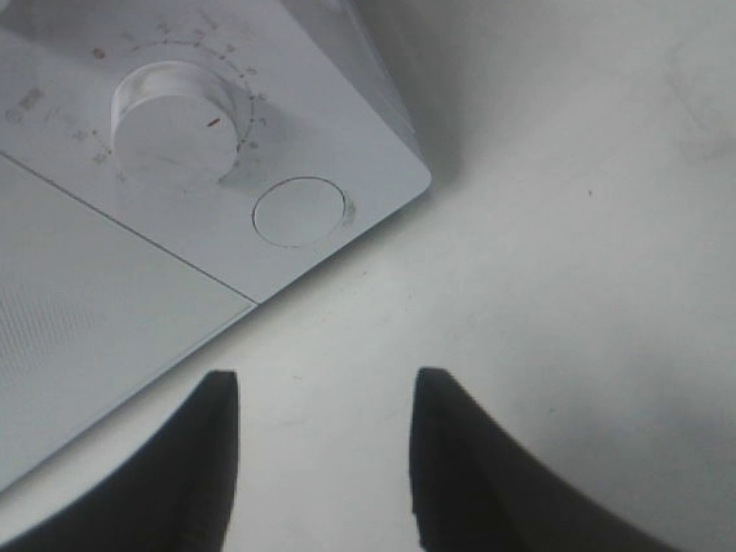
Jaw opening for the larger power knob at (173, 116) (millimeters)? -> I'd put it at 34 millimeters.
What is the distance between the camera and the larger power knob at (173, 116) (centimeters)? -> Estimated at 18.3 centimeters.
